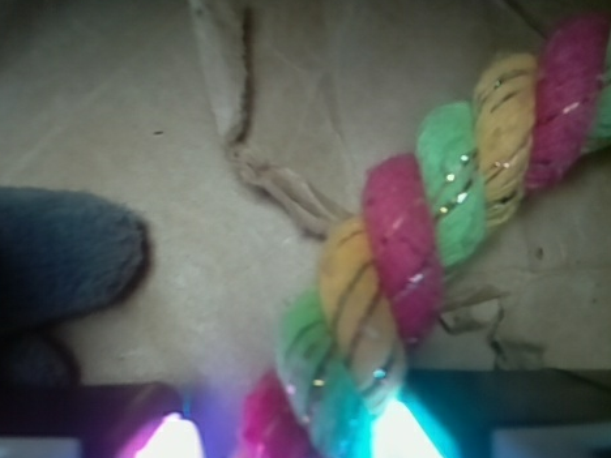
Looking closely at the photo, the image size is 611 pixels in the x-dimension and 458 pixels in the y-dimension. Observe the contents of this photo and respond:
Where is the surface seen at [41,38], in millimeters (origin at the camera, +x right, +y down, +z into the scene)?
(-44, -33, 69)

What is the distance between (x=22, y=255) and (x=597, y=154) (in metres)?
0.09

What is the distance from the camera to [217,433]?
2.42 inches

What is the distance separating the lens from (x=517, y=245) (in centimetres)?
6.9

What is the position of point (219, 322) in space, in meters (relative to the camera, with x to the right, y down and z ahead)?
(-0.013, 0.014, 0.063)

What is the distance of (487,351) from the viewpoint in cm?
6.6

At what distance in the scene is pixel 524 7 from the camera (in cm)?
7.4

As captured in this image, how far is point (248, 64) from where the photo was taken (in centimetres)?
6.9

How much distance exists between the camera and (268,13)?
0.07 m

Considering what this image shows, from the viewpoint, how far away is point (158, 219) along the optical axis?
0.07 metres

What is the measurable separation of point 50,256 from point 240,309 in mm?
28

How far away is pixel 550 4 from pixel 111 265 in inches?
3.26

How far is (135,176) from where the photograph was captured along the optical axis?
0.221ft

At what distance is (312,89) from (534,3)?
41mm

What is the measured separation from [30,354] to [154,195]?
1.24 inches

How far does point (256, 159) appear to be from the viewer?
66 millimetres

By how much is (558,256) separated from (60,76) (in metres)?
0.09

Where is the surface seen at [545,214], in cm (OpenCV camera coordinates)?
(3.8, -0.2, 7.0)
